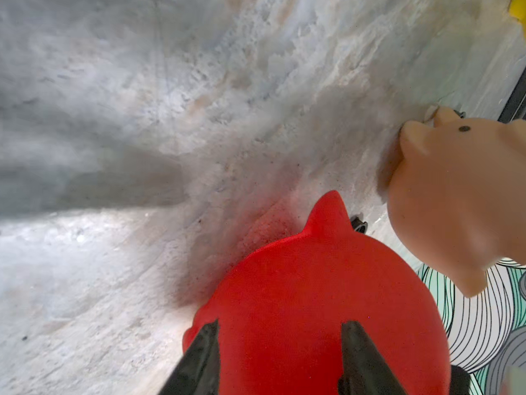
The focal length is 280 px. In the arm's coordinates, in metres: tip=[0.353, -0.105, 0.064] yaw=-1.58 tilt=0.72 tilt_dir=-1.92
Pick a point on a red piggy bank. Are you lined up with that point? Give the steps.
Red piggy bank: pixel (316, 309)
Where the gripper would land if lowered straight down: (202, 230)
Gap right in the picture ≈ 0.019 m
Gap up in the picture ≈ -0.008 m
Picture right, in the arm's axes = (cos(yaw), sin(yaw)) = (cos(-1.58), sin(-1.58)) = (-0.009, -1.000)
Picture up, in the arm's axes = (-sin(yaw), cos(yaw)) = (1.000, -0.009)
Move = gap right × picture right + gap up × picture up = 0.019 × (-0.009, -1.000) + (-0.008) × (1.000, -0.009) = (-0.008, -0.019) m
Target = tip + move = (0.353, -0.105) + (-0.008, -0.019) = (0.345, -0.124) m
Distance to move = √((-0.008)² + (-0.019)²) = 0.021 m
Lined up (within 0.02 m)? 0.021 ≥ 0.02, so no
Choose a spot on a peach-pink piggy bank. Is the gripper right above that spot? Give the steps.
Peach-pink piggy bank: pixel (469, 196)
Where the gripper would land if lowered straight down: (202, 230)
Gap right in the picture ≈ 0.157 m
Gap up in the picture ≈ -0.031 m (as if seen from straight overhead; perspective puts the point's pixel above the landing spot)
Picture right, in the arm's axes = (cos(yaw), sin(yaw)) = (cos(-1.58), sin(-1.58)) = (-0.009, -1.000)
Picture up, in the arm's axes = (-sin(yaw), cos(yaw)) = (1.000, -0.009)
Move = gap right × picture right + gap up × picture up = 0.157 × (-0.009, -1.000) + (-0.031) × (1.000, -0.009) = (-0.032, -0.157) m
Target = tip + move = (0.353, -0.105) + (-0.032, -0.157) = (0.321, -0.262) m
Distance to move = √((-0.032)² + (-0.157)²) = 0.160 m
Lined up (within 0.02 m)? 0.160 ≥ 0.02, so no
